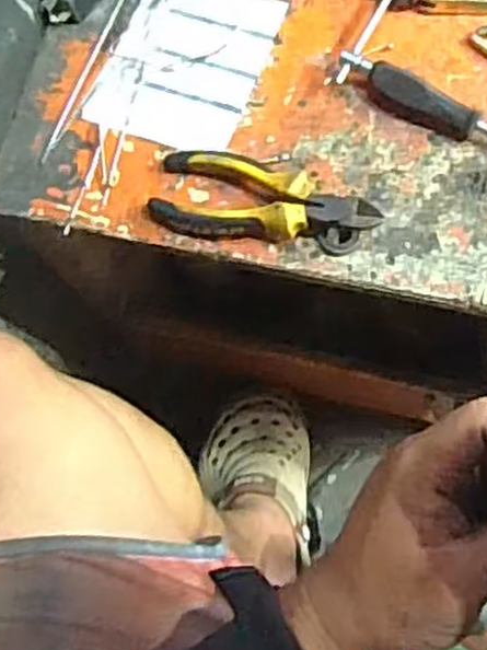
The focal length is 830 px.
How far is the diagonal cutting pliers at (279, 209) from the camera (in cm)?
56.4
